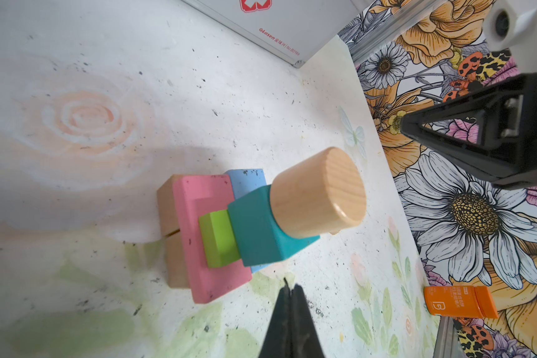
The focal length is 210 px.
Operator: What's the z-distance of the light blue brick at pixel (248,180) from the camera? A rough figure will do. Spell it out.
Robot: six inches
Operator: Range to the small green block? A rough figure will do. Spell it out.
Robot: four inches
